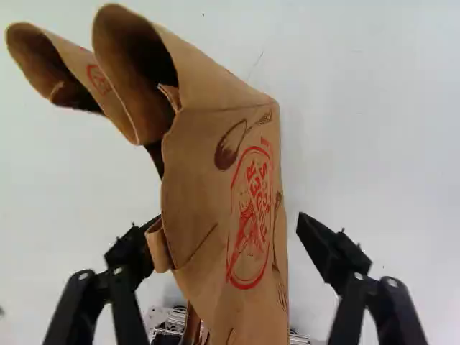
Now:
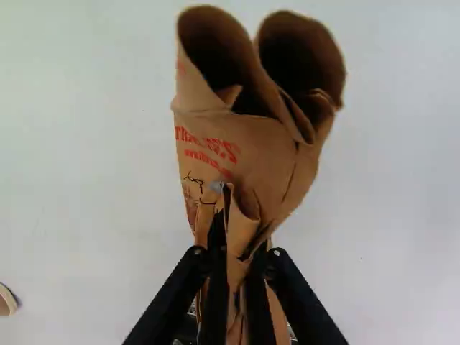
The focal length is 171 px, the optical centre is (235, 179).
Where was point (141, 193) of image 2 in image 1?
[111, 198]
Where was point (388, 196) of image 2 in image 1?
[427, 197]
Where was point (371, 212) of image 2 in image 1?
[403, 216]
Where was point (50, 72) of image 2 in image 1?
out of view
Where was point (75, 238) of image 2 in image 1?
[43, 249]
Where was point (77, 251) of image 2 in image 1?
[48, 264]
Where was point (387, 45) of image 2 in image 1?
out of view
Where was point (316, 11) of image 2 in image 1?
out of view
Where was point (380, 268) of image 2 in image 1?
[404, 277]
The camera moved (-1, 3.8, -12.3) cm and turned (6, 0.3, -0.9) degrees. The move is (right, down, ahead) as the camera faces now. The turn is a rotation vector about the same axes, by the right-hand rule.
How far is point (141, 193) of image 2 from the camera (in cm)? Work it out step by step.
Match in image 1: (111, 198)
Lens distortion: small
Without the rotation = (111, 198) rotated by (-6, -0.3, 0.9) degrees = (107, 215)
Shift in x = 107 - 141 = -34 px
Pixels from centre = 107 - 235 = -128 px
Depth = (focal length · move right - pixels from centre · move ahead) / shift = (171 · (-1) - (-128) · (-12.3)) / (-34) = (-171 - 1574.4) / (-34) = -1745.4 / (-34) = 51.3 cm
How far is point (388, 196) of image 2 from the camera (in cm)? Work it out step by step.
Match in image 1: (427, 197)
Lens distortion: too large to triangulate
Depth by eye ≈ 51.5 cm
